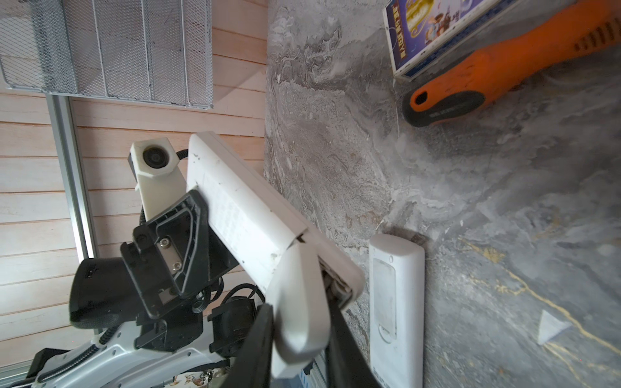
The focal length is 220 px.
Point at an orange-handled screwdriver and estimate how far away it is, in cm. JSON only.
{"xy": [479, 86], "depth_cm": 11.6}
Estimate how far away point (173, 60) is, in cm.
44.0
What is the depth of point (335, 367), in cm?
6.6
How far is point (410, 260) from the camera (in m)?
0.17
